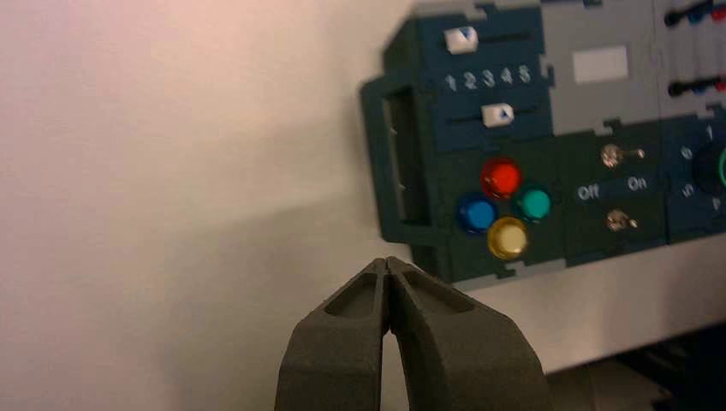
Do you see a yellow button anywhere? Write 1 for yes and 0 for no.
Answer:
1
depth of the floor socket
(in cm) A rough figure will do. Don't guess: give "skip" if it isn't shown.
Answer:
skip
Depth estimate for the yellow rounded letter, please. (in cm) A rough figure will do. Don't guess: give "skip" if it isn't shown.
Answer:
skip
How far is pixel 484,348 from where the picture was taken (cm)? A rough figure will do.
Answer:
7
